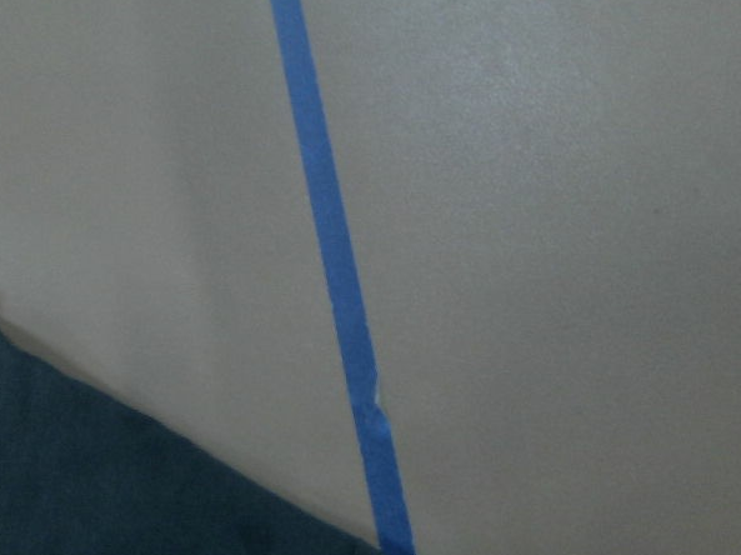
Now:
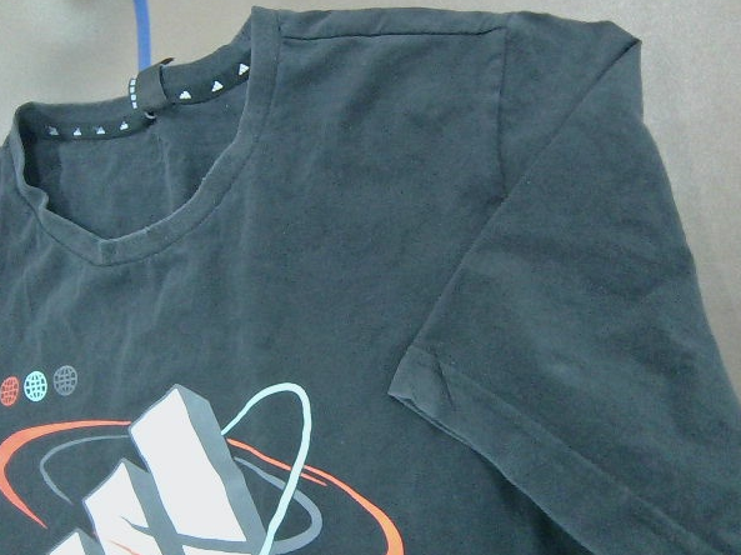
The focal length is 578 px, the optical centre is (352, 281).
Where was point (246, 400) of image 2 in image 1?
out of view
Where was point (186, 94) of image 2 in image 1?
out of view
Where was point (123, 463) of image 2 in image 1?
out of view
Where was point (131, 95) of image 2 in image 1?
out of view
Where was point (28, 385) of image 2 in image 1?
out of view
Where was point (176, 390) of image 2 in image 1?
out of view
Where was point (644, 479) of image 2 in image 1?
out of view
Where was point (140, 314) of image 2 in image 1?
out of view
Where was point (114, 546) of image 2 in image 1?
out of view
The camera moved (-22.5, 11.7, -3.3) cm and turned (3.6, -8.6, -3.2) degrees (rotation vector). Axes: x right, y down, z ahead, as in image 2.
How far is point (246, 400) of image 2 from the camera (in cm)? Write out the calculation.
In image 1: out of view, so can't triangulate
Depth ≈ 29.3 cm
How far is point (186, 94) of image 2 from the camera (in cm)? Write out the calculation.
In image 1: out of view, so can't triangulate
Depth ≈ 33.3 cm
